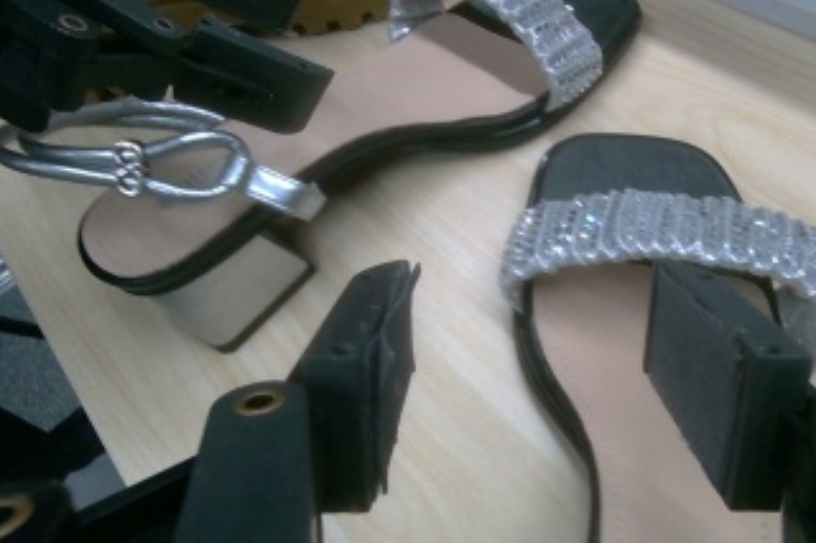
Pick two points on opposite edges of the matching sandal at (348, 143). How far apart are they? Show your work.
Actual size: about 24.2 cm
Opposite edges: (82, 252), (635, 28)
Size in the image = sqrt((635 - 82)^2 + (252 - 28)^2) = 597 px
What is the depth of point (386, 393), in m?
0.083
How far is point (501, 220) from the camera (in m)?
0.223
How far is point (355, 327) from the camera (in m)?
0.080
